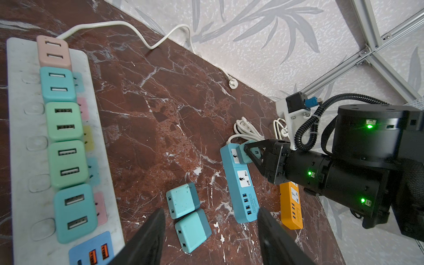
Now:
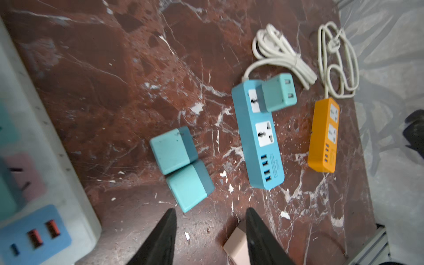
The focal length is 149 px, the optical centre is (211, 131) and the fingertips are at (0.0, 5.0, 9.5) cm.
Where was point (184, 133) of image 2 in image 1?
[191, 187]
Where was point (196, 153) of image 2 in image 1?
[199, 203]
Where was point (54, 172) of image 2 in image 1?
[113, 207]
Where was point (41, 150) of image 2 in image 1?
[109, 192]
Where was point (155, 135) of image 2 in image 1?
[170, 189]
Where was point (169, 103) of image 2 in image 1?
[179, 166]
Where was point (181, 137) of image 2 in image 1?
[189, 190]
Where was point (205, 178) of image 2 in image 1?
[205, 223]
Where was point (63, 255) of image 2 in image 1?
out of view
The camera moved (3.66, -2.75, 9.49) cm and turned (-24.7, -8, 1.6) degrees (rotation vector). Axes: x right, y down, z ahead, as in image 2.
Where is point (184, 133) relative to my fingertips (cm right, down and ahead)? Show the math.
Match in image 1: (191, 187)
Lens distortion: small
Corrected for the turn = (191, 187) rotated by (24.7, 8, -1.6) degrees = (213, 120)
Parallax in x = 213 - 184 = 29 px
Pixels from centre = 213 - 211 = 2 px
Depth = (focal length * move right - pixels from centre * move ahead) / parallax = (149 * 3.66 - 2 * 9.49) / 29 = (545.34 - 18.98) / 29 = 526.36 / 29 = 18.2 cm
Right of the camera = (x - centre x) * depth / focal length = (184 - 211) * 18.2 / 149 = -3.3 cm
Down from the camera = (y - centre y) * depth / focal length = (133 - 131) * 18.2 / 149 = 0.2 cm
From the fingertips = (right, down, depth) - fingertips = (-3.3, 0.2, 18.2) - (0.0, 5.0, 9.5) = (-3.3, -4.8, 8.7) cm
Between the fingers? no
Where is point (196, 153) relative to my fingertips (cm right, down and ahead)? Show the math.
Match in image 1: (199, 203)
Lens distortion: small
Corrected for the turn = (199, 203) rotated by (24.7, 8, -1.6) degrees = (221, 134)
Parallax in x = 221 - 196 = 25 px
Pixels from centre = 221 - 211 = 10 px
Depth = (focal length * move right - pixels from centre * move ahead) / parallax = (149 * 3.66 - 10 * 9.49) / 25 = (545.34 - 94.9) / 25 = 450.44 / 25 = 18.0 cm
Right of the camera ~ -1.7 cm
Down from the camera ~ 2.5 cm
From the fingertips = (right, down, depth) - fingertips = (-1.7, 2.5, 18.0) - (0.0, 5.0, 9.5) = (-1.7, -2.5, 8.5) cm
Between the fingers? no
